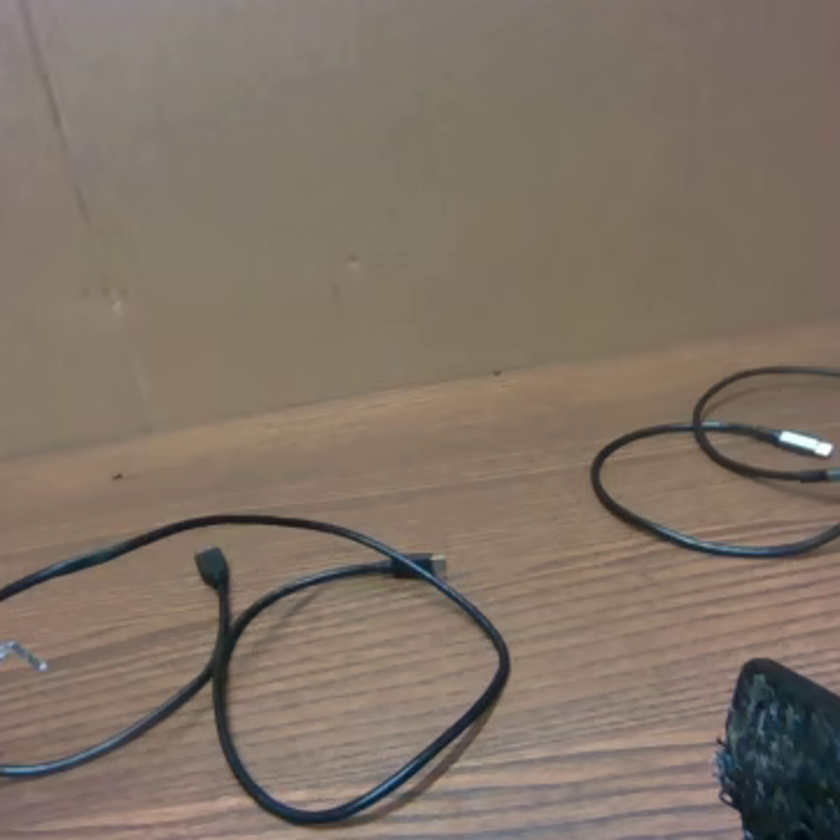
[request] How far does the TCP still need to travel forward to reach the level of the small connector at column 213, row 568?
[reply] 292 mm ahead.
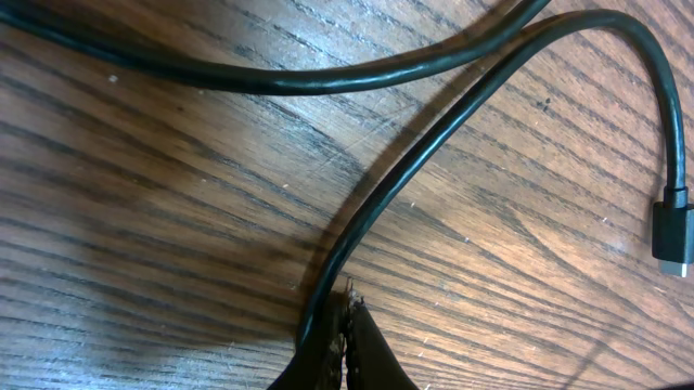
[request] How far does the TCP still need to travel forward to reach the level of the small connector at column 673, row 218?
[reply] 45 mm ahead.
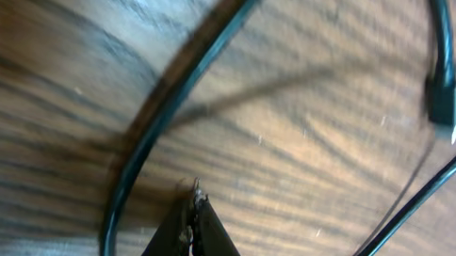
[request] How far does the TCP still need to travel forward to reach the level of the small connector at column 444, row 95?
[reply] 51 mm ahead.
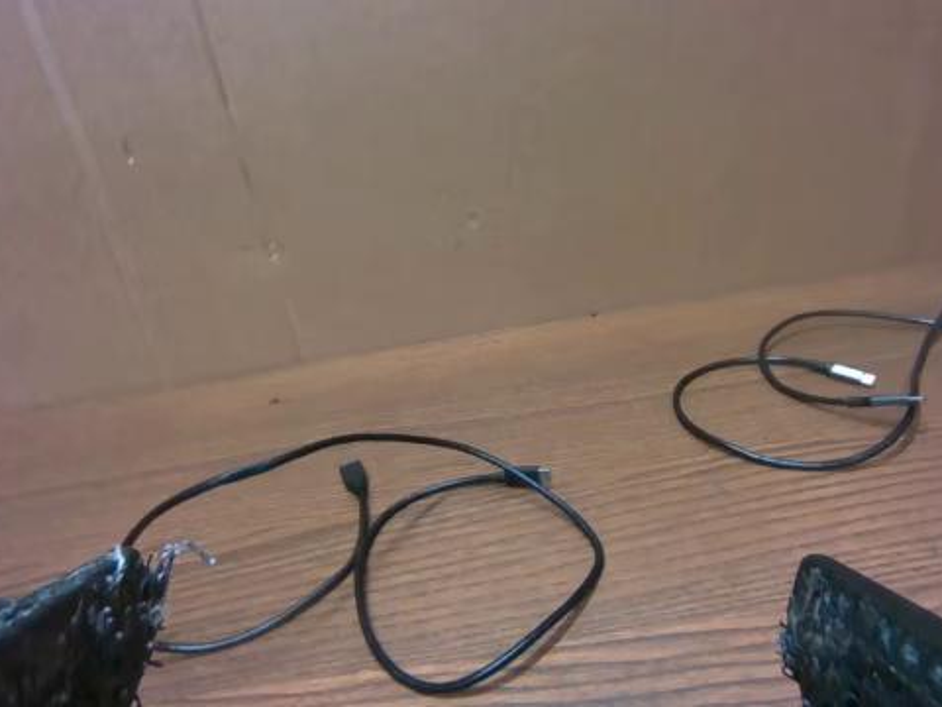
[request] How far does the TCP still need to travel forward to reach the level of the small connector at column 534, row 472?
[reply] 269 mm ahead.
